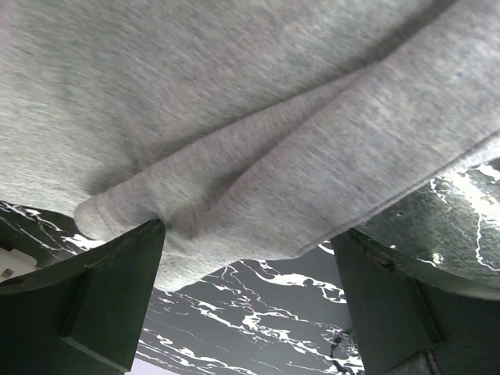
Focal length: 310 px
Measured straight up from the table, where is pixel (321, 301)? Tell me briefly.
It's 0.0 cm up.

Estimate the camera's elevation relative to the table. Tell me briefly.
The camera is at 10.8 cm.

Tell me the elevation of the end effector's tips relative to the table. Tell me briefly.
The drop is 1.6 cm.

